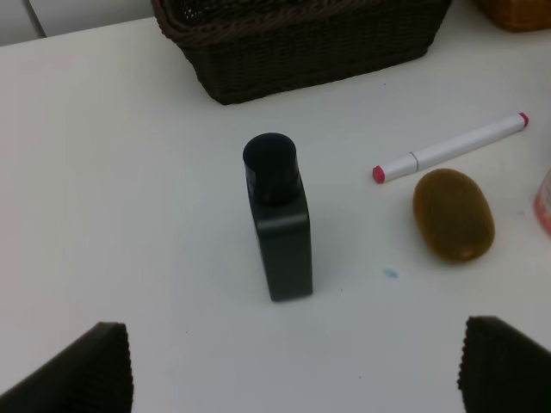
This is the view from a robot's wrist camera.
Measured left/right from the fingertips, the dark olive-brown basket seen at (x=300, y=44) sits 2 centimeters to the right.
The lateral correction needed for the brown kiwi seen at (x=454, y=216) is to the right.
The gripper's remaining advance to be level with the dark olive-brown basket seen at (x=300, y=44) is 40 centimeters.
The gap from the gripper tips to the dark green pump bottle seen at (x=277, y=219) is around 20 centimeters.
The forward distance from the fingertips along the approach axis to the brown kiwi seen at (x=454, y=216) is 26 centimeters.
